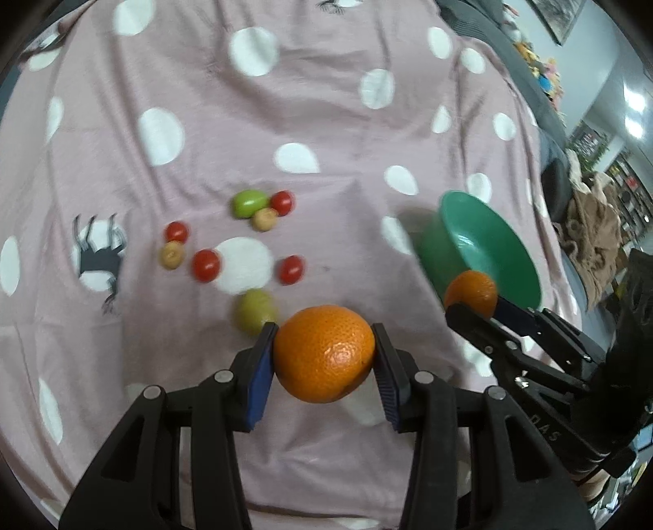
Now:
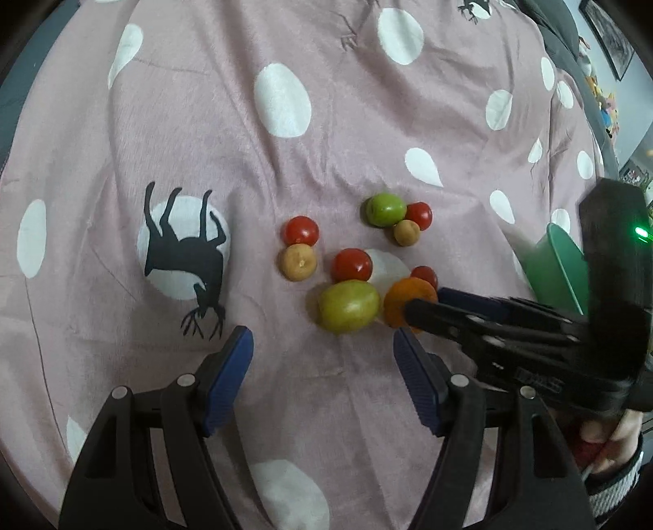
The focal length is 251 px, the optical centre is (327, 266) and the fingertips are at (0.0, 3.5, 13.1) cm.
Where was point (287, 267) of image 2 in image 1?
[164, 259]
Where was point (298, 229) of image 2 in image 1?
[171, 231]
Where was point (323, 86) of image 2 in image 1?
[193, 113]
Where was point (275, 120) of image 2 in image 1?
[151, 154]
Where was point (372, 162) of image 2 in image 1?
[234, 166]
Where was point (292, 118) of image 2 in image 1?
[165, 148]
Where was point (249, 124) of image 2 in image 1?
[138, 159]
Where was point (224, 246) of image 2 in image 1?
[124, 250]
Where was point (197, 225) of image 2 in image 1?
[107, 239]
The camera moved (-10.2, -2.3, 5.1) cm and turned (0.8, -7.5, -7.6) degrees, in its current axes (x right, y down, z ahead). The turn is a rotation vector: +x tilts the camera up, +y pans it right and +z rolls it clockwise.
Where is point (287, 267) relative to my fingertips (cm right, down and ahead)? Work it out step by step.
Same point in image 1: (164, 259)
Lens distortion: too large to triangulate
Depth by eye ≈ 17.5 cm
Right of the camera = (x − centre x) × depth / focal length = (287 − 327) × 17.5 / 251 = -2.8 cm
Down from the camera = (y − centre y) × depth / focal length = (267 − 266) × 17.5 / 251 = 0.1 cm
From the fingertips = (right, down, depth) − fingertips = (-2.8, 0.1, 17.5) − (0.0, 3.5, 13.1) = (-2.8, -3.4, 4.4) cm
Would closing now pinch that exact spot? no
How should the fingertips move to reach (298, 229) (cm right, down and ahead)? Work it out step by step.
Same point in image 1: (171, 231)
Lens distortion: too large to triangulate
Depth by eye ≈ 18.8 cm
Right of the camera = (x − centre x) × depth / focal length = (298 − 327) × 18.8 / 251 = -2.2 cm
Down from the camera = (y − centre y) × depth / focal length = (229 − 266) × 18.8 / 251 = -2.8 cm
From the fingertips = (right, down, depth) − fingertips = (-2.2, -2.8, 18.8) − (0.0, 3.5, 13.1) = (-2.2, -6.3, 5.7) cm
Would closing now pinch that exact spot? no
